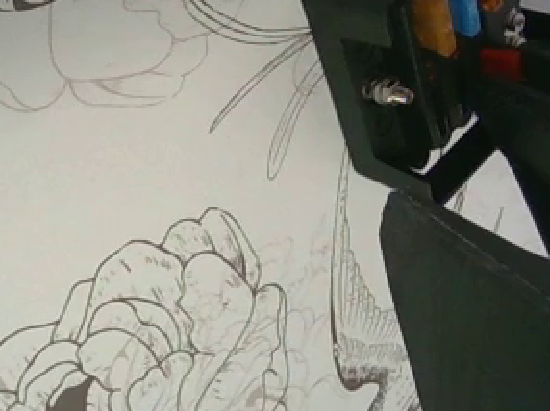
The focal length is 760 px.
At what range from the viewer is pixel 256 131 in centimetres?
23.5

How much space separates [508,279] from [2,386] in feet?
0.493

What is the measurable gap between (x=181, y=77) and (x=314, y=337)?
13.0 centimetres

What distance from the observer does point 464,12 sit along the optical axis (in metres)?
0.232

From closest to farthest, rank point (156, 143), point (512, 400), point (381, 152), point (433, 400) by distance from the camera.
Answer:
point (512, 400), point (433, 400), point (156, 143), point (381, 152)

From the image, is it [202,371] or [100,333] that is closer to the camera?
[100,333]

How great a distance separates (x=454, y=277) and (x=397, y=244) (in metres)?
0.028

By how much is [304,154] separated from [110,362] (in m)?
0.091

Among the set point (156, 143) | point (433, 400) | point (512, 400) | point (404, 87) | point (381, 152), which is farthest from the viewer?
point (381, 152)

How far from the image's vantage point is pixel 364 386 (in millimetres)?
337

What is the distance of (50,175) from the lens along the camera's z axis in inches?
7.43

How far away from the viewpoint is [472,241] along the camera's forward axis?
11.7 cm

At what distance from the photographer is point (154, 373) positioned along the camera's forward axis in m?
0.243

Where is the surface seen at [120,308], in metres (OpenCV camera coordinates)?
(-0.046, 0.030, 0.223)

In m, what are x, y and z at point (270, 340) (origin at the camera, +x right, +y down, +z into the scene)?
(-0.003, 0.048, 0.279)

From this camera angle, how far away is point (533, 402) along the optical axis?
0.096 meters

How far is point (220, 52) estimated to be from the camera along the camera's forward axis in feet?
0.699

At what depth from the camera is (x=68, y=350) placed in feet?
0.703

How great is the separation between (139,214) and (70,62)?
52 mm

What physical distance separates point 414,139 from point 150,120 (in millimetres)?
95

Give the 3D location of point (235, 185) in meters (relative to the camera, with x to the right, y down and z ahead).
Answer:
(-0.013, -0.007, 0.237)

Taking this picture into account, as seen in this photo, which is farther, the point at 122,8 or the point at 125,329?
the point at 125,329

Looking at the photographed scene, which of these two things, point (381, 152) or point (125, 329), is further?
point (381, 152)
